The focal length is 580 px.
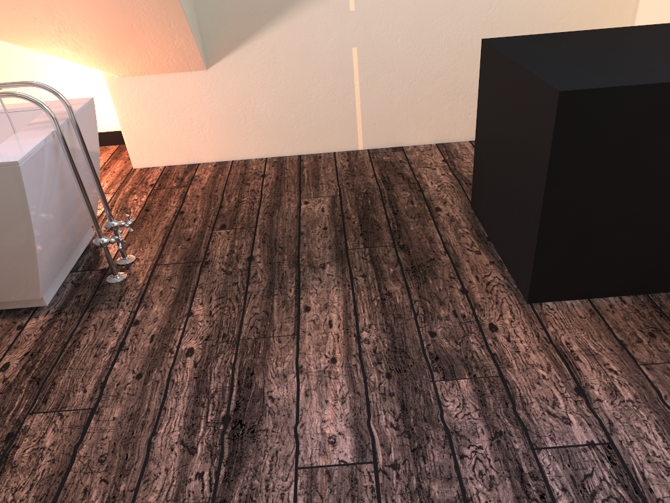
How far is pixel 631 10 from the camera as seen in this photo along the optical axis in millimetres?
3252

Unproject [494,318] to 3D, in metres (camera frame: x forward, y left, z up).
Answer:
(2.06, -0.57, -0.16)

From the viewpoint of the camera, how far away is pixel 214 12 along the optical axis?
10.4 feet

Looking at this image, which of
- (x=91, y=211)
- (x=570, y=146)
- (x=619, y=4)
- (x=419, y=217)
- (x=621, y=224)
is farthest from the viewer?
(x=619, y=4)

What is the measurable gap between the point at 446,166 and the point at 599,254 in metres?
1.45

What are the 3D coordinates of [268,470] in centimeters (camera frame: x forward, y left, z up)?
(158, 18, -53)

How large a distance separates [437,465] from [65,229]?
1.73 metres

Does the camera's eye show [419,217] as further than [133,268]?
Yes

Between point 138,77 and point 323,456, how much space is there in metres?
2.62

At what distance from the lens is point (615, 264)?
203 cm

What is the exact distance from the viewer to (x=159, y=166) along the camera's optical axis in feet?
12.0

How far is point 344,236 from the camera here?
2.67 metres

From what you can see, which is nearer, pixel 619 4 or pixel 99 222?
pixel 99 222

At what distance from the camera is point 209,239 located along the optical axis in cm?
274

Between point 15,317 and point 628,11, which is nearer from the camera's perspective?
point 15,317

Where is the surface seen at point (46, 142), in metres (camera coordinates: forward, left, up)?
(2.05, 1.02, 0.47)

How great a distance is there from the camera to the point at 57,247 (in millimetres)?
2292

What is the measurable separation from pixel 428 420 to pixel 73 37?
8.80 ft

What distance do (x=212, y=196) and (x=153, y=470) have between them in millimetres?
1851

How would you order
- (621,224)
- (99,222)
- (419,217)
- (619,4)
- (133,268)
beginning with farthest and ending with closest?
(619,4), (99,222), (419,217), (133,268), (621,224)

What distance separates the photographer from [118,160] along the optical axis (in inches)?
150

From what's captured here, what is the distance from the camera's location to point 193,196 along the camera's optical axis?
126 inches

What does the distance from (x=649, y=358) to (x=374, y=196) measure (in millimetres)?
1578
